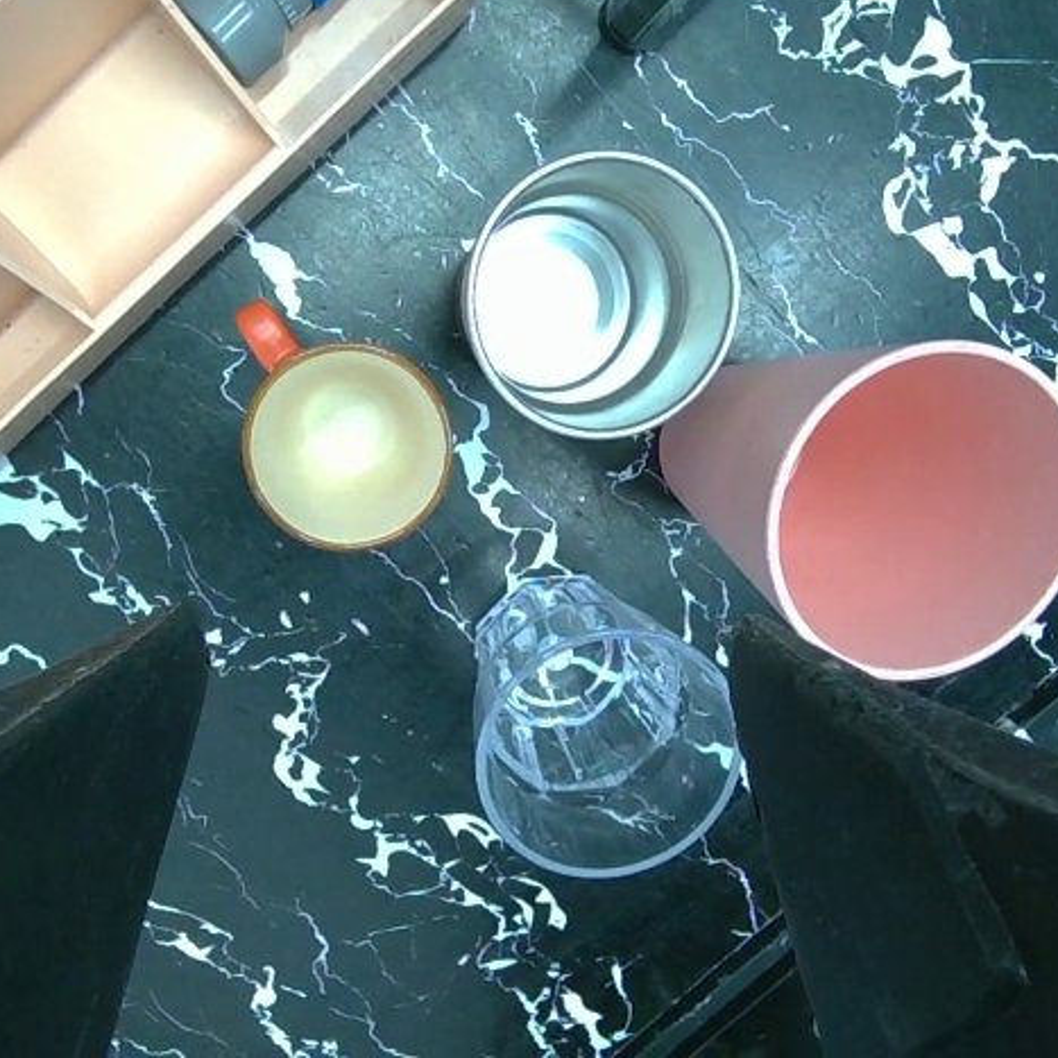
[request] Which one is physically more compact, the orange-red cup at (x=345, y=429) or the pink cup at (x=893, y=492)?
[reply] The orange-red cup
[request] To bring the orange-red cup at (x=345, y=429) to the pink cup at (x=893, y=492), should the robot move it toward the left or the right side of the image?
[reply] Right
